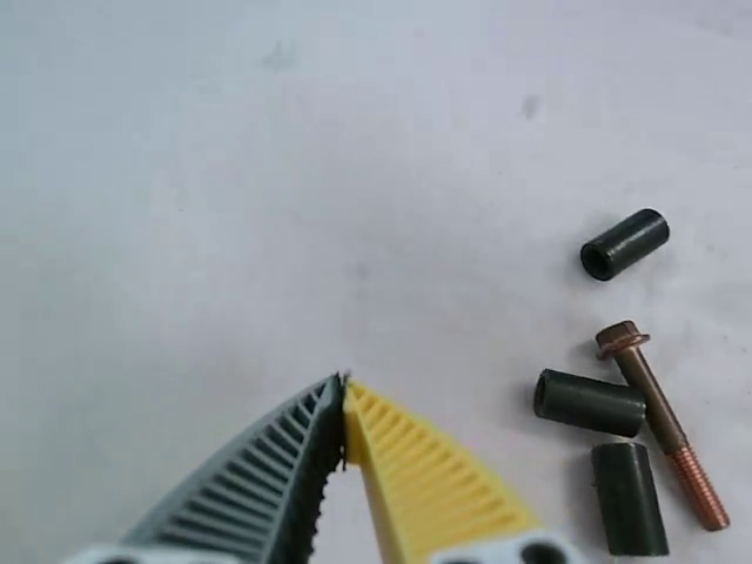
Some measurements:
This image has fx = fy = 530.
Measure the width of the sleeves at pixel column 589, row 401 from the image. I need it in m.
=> 0.018
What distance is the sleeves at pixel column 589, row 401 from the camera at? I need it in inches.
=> 7.4
